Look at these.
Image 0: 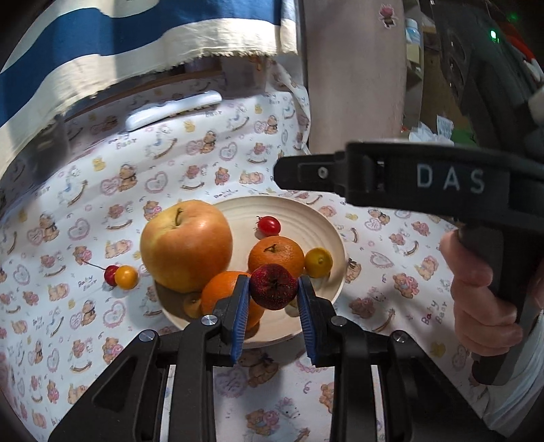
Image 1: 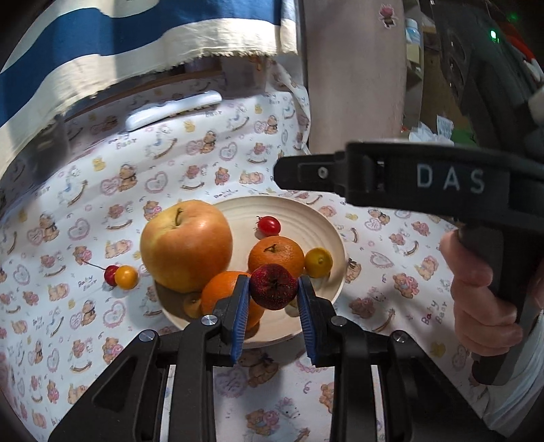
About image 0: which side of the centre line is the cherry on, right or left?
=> Left.
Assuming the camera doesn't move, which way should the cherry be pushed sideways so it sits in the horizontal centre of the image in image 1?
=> Right.
